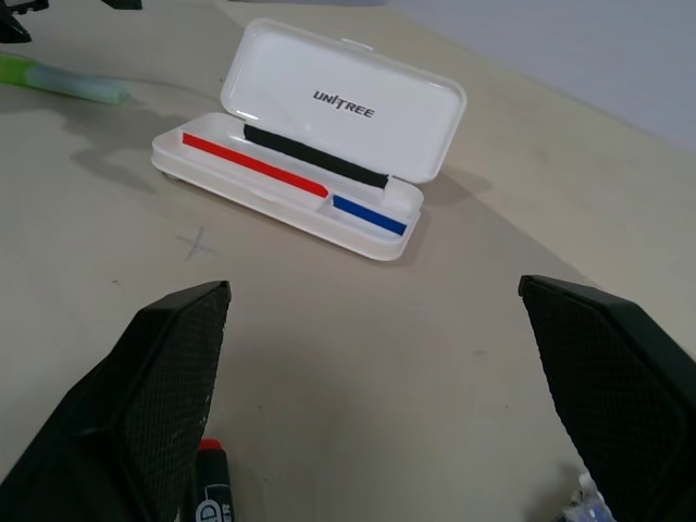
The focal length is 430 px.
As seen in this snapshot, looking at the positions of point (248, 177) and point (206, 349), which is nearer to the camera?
point (206, 349)

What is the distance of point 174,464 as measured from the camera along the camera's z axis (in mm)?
69

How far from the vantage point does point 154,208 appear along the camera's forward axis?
27.9 centimetres

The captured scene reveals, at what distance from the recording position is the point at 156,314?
7.3 centimetres

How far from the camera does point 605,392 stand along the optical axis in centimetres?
7.0

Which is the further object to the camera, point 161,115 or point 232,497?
point 161,115

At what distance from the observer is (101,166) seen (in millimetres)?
296

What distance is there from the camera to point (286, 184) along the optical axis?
313 millimetres

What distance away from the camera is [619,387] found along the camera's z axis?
0.219 ft

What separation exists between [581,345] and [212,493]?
0.442 feet

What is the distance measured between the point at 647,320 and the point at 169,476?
81 millimetres

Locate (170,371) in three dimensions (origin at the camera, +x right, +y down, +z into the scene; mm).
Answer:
(-27, 17, 68)

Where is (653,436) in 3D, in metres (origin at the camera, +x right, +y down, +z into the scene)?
(0.044, 0.025, 0.060)

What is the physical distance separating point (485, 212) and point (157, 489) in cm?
33.7

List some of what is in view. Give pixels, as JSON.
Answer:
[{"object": "light-green marker", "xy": [66, 77]}]

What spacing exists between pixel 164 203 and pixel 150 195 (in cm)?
1.3

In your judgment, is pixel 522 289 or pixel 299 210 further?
pixel 299 210

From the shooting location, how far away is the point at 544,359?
0.091 meters
